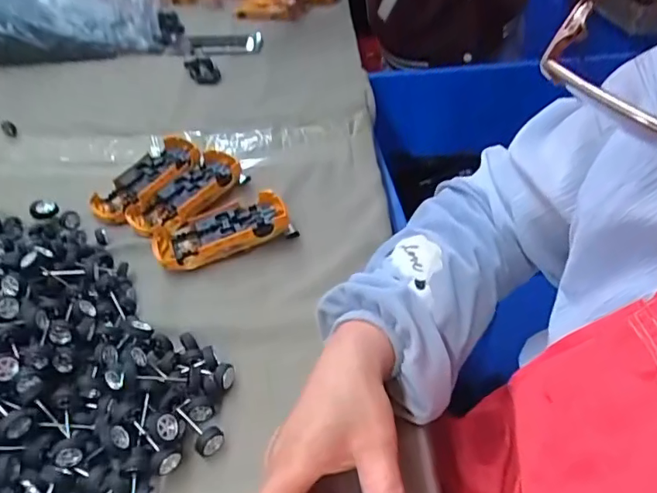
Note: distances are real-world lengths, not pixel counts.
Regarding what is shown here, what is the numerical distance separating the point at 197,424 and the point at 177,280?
0.511ft

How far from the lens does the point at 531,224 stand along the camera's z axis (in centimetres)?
36.1

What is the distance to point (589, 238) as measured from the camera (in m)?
0.28

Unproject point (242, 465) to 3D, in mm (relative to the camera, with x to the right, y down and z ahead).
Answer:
(-59, 152, 361)

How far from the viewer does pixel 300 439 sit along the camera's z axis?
28.8 centimetres

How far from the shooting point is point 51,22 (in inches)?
36.01

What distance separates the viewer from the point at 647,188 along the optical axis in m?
0.25

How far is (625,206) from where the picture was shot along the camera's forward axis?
0.26 m

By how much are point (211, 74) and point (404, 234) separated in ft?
1.80

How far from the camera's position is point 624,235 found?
10.30 inches

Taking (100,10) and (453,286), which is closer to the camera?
(453,286)

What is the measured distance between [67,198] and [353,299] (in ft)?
1.64

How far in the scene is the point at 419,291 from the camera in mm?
362

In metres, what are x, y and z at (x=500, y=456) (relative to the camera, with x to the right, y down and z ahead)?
(0.141, 0.173, 0.427)

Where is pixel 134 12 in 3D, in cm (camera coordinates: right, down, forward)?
(-36.6, -44.1, 98.2)

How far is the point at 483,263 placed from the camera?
0.38 metres

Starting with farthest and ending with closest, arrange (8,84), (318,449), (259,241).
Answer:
(8,84) > (259,241) > (318,449)

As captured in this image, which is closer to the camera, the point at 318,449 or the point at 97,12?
the point at 318,449

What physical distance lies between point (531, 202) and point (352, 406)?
0.18 m

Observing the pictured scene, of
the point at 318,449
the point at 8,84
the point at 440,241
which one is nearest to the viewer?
the point at 318,449

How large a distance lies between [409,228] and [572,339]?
16.4cm

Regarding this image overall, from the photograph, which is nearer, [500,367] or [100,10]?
[500,367]

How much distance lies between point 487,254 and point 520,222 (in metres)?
0.04
